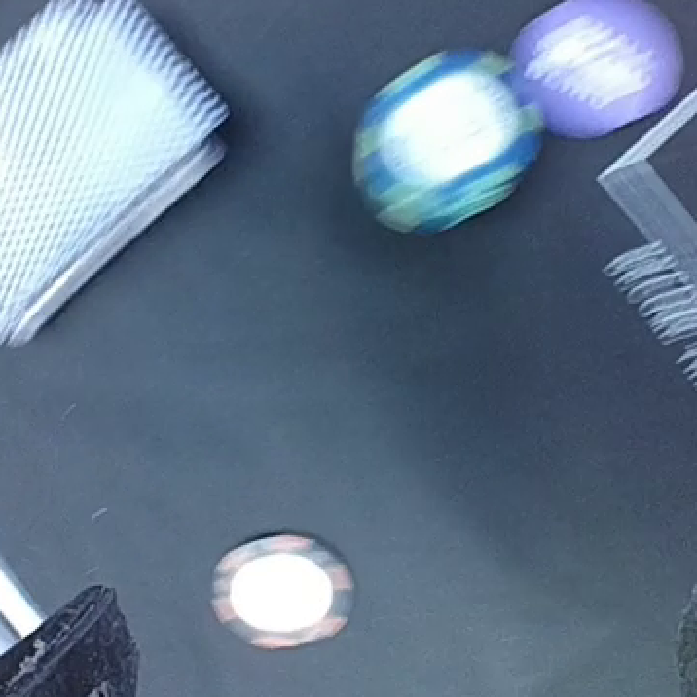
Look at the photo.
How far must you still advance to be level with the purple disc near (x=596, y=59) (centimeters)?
14.9 centimeters
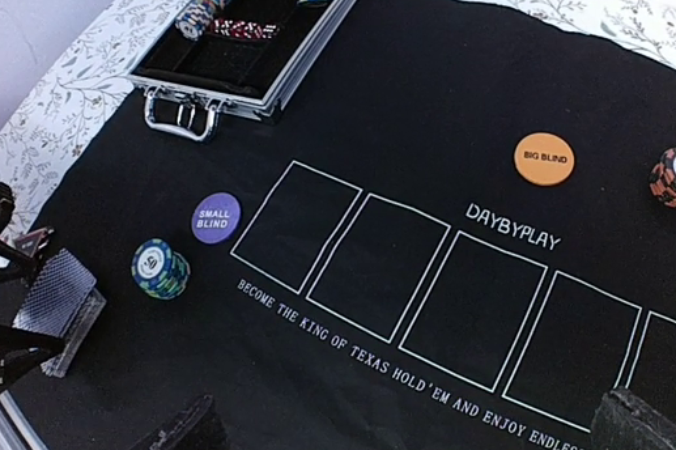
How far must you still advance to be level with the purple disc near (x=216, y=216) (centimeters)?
24.9 centimeters
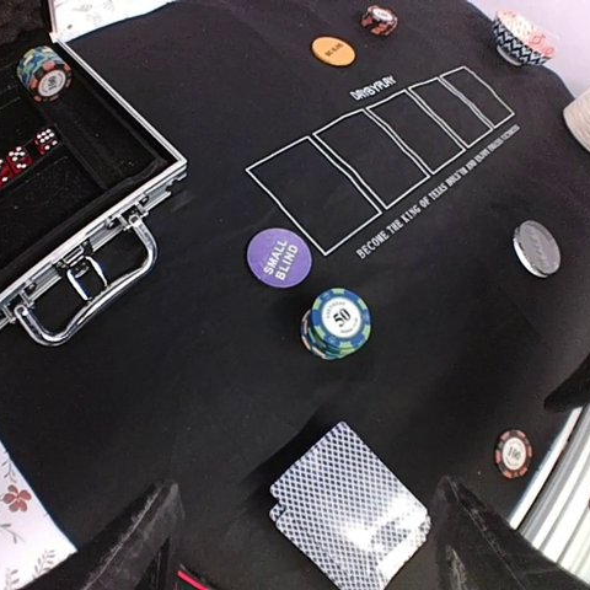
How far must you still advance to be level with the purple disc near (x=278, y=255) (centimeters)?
22.0 centimeters
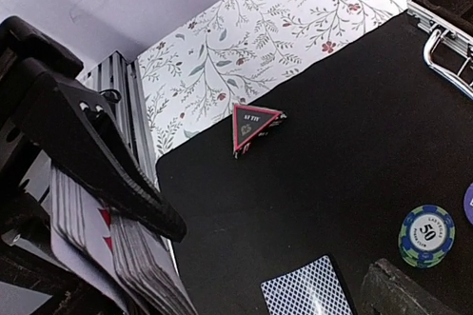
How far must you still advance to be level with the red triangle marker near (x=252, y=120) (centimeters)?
24.5 centimeters
